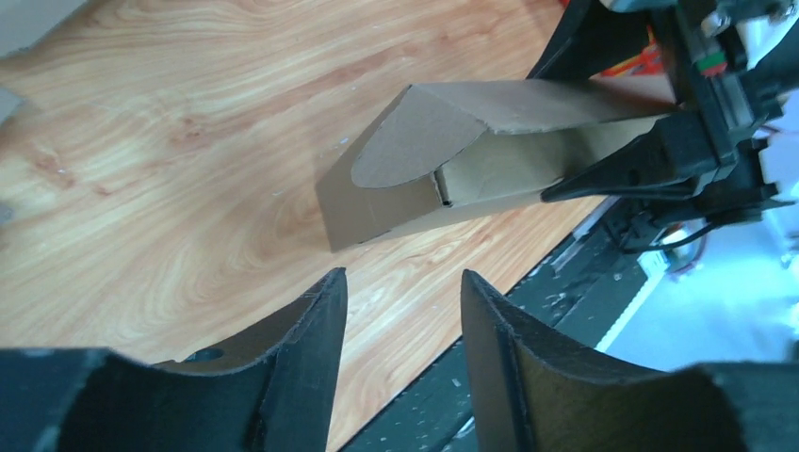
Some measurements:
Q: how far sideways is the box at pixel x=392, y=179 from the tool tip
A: left 0.5cm
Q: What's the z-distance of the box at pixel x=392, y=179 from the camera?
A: 17.9cm
